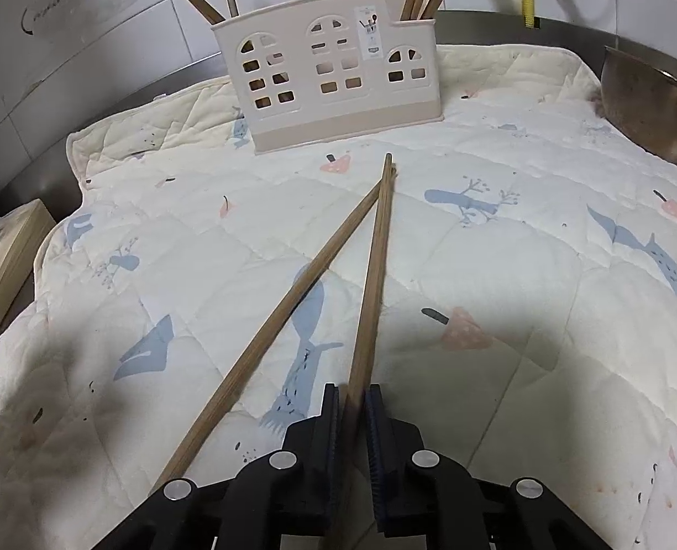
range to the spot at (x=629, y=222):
6 inches
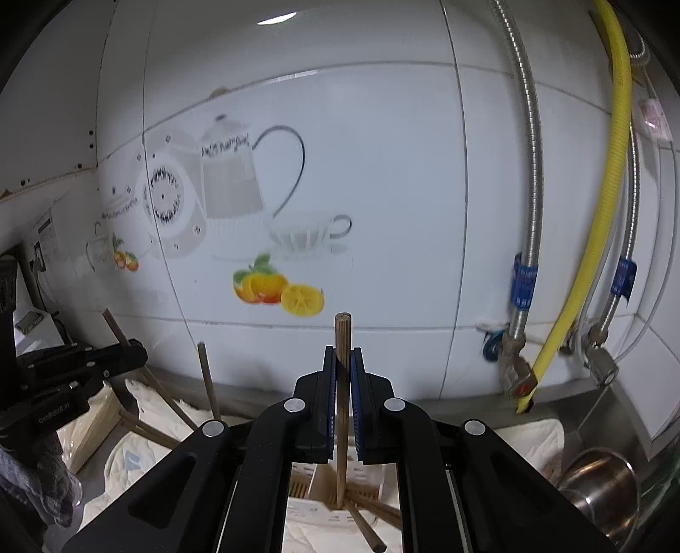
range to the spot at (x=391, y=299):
10 inches
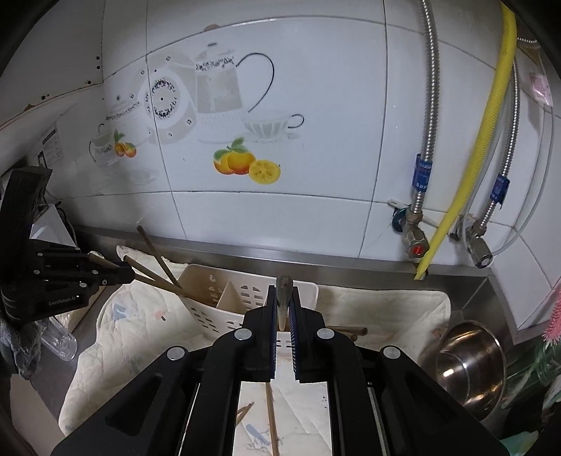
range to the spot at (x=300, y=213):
13 inches
